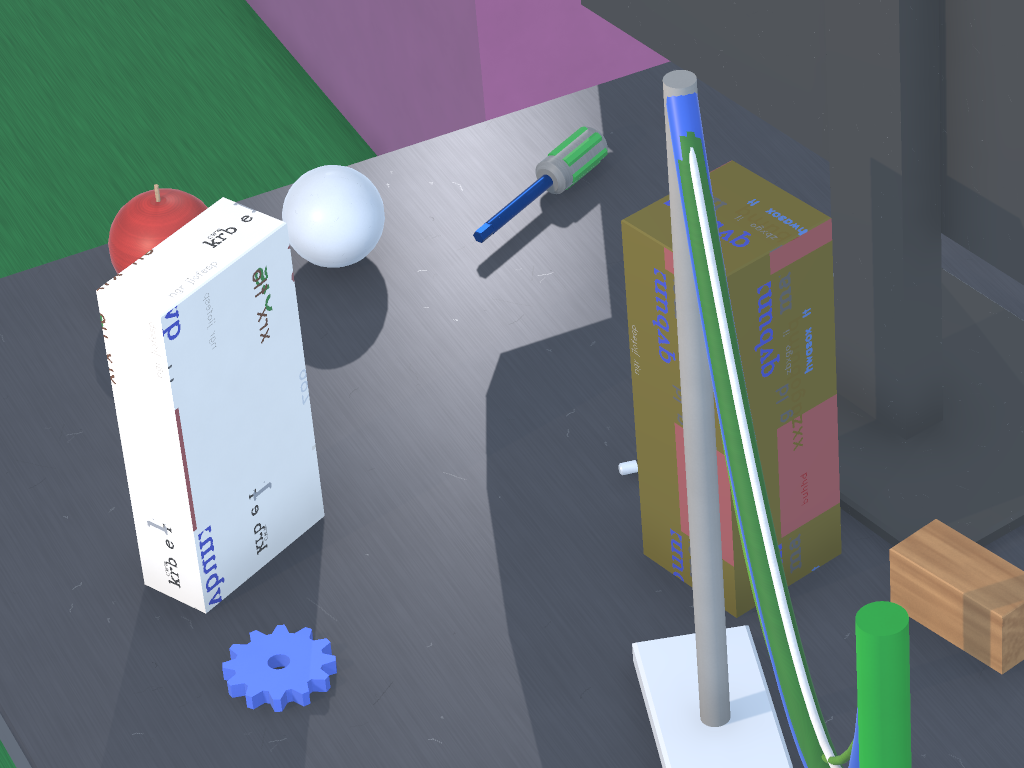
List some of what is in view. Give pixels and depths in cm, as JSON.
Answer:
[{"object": "block", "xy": [961, 593], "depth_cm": 193.2}, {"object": "box", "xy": [776, 369], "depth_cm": 191.7}]

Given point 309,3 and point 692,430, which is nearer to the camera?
point 692,430

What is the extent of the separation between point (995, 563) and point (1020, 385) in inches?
7.03

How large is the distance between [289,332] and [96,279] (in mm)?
291

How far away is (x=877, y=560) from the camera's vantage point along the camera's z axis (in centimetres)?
201.2

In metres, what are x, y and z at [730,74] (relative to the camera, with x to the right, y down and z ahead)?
(0.114, -0.162, 2.113)

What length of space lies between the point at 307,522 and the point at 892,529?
0.297m

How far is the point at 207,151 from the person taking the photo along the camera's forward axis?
12.585ft

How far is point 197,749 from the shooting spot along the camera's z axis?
193.6 centimetres

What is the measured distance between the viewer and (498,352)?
2173 mm

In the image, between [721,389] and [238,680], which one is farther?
[238,680]

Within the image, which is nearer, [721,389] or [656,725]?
[721,389]

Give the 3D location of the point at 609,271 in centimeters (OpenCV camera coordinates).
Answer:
(5.4, -6.2, 222.5)

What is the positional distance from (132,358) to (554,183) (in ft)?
1.343

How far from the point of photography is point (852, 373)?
2086 mm

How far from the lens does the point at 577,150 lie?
2284 millimetres

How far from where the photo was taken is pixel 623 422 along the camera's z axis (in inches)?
83.30

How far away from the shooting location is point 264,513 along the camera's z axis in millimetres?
2027
